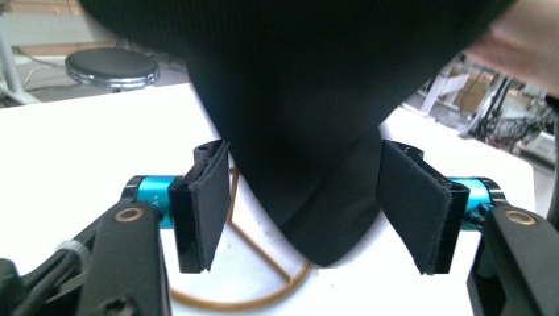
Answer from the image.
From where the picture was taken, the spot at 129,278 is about 49 mm away.
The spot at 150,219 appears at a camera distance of 65 mm.
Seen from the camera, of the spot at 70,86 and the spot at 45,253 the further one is the spot at 70,86.
